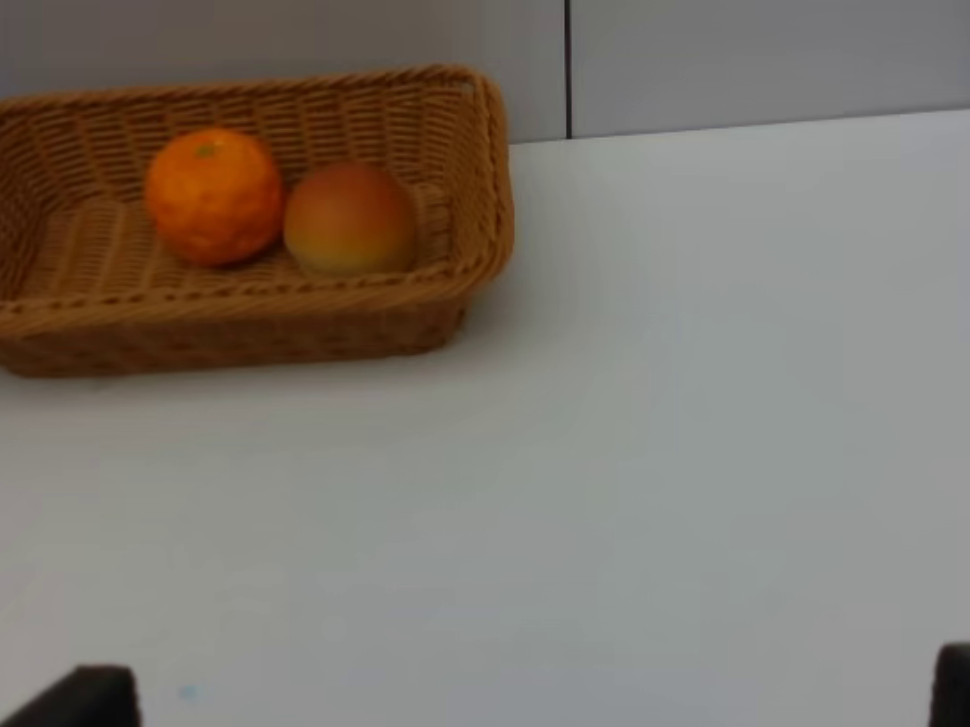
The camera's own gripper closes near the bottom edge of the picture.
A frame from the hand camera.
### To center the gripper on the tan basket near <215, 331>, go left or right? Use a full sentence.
Horizontally, the tan basket near <215, 331> is offset from the gripper to the left.

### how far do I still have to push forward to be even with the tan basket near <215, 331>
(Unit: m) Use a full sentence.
Ignoring sideways offset, the tan basket near <215, 331> is ahead of the fingertips along the tool axis by 0.40 meters.

